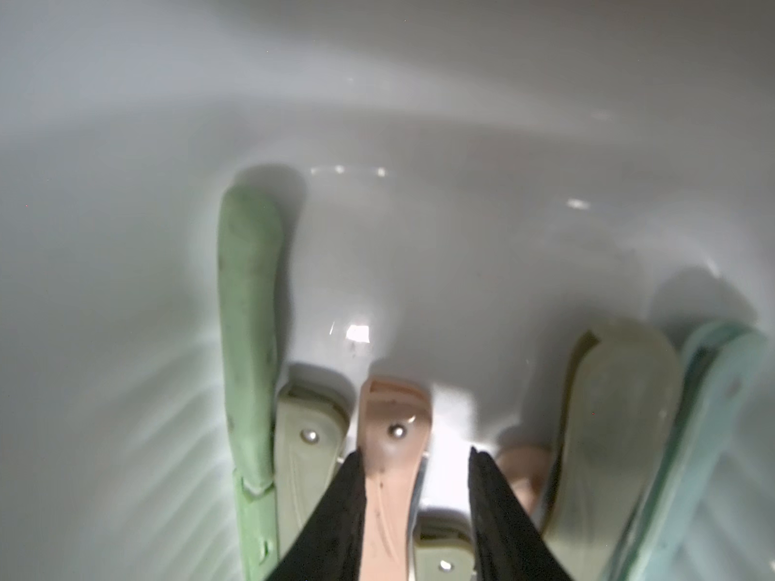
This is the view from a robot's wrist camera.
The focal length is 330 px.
sideways and up-down TCP shift to the pink fruit knife @ (x=394, y=452): 0.9cm to the left / 0.3cm up
depth of the pink fruit knife @ (x=394, y=452): 9.6cm
